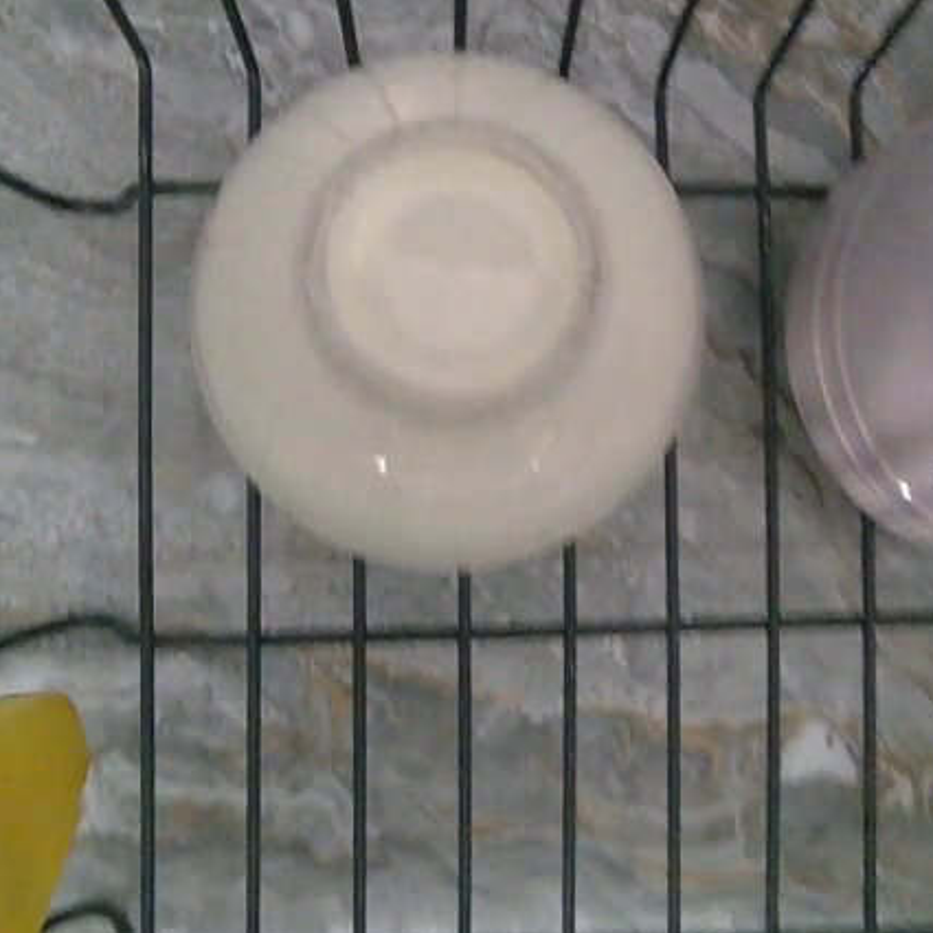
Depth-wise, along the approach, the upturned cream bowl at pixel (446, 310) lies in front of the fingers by 7.2 cm.
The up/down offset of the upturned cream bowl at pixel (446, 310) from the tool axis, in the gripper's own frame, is 2.5 cm up.
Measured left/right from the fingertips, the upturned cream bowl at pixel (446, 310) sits 1.1 cm to the left.
